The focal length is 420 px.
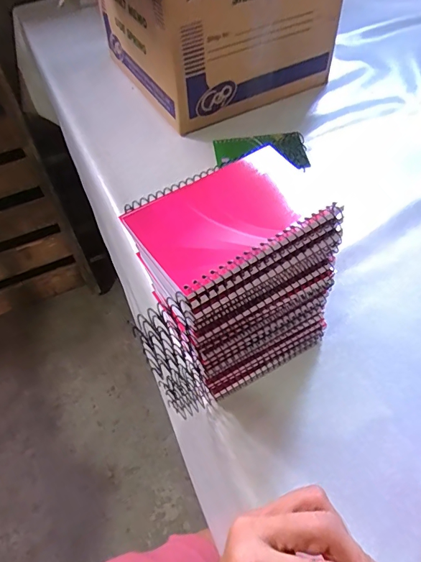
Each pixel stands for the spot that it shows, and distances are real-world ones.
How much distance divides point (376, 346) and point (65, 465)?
39.22 inches

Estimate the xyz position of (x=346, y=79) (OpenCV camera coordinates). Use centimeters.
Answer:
(22.2, -32.9, 68.1)

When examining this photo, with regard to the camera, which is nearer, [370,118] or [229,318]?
[229,318]

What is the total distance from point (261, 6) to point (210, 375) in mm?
478

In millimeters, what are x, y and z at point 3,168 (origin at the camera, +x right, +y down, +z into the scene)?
(-571, -310, 1149)

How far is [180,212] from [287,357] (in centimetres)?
19.4

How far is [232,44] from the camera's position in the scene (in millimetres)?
558

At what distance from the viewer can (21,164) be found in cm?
116.1

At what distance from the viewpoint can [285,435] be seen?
0.37 metres

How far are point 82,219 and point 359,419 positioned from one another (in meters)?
1.22

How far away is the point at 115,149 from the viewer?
2.169ft

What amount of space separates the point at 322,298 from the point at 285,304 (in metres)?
0.05

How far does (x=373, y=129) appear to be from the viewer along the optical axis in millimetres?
685

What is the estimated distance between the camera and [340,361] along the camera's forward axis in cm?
41.1

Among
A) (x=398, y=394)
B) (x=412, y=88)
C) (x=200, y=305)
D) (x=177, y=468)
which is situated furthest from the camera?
(x=177, y=468)

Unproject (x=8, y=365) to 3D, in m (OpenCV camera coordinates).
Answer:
(-0.626, 0.262, 1.297)

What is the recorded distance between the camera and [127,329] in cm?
131.6

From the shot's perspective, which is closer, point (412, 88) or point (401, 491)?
point (401, 491)

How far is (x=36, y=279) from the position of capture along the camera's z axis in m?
1.36

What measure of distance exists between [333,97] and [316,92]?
3.9 cm

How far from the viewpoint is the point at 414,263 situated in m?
0.48

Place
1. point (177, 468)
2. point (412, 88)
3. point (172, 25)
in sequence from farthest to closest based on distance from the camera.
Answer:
1. point (177, 468)
2. point (412, 88)
3. point (172, 25)

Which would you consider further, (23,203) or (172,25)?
(23,203)
